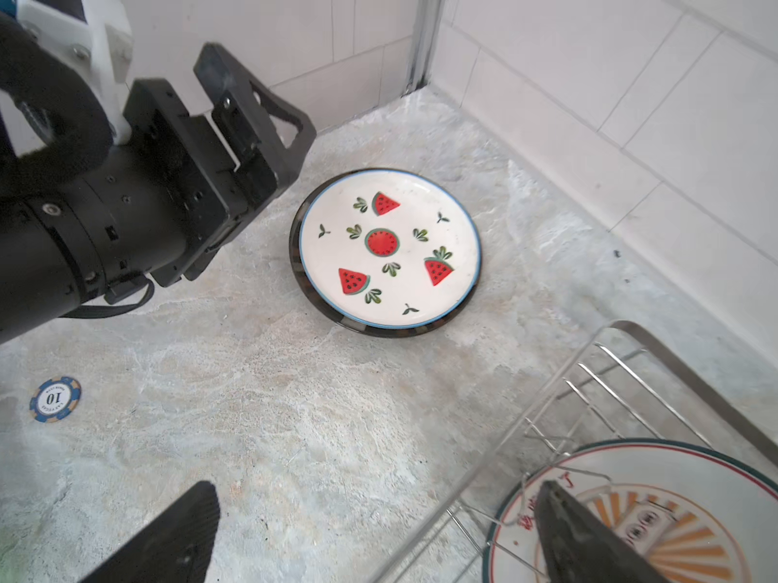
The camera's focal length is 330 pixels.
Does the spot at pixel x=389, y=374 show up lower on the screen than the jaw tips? No.
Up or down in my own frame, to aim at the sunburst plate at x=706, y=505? Down.
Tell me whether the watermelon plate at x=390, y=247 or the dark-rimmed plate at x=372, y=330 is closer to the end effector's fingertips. The dark-rimmed plate.
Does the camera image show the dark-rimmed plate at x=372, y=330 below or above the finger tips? Above.
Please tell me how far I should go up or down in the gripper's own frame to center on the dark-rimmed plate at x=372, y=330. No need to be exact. Down by 0.08 m.
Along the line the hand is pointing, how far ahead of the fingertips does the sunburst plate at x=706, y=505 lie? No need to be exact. About 0.07 m.
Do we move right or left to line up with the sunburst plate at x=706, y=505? Right.
